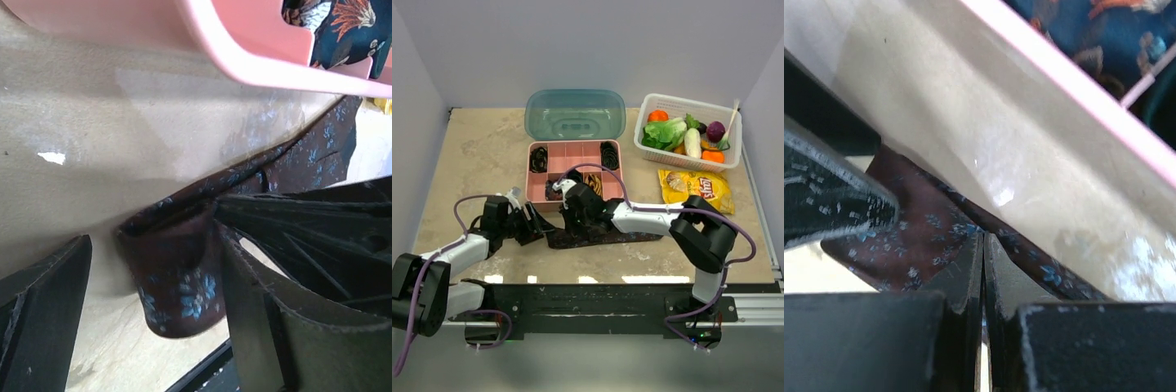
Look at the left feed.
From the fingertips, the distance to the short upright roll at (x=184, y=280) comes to 2.5 cm.
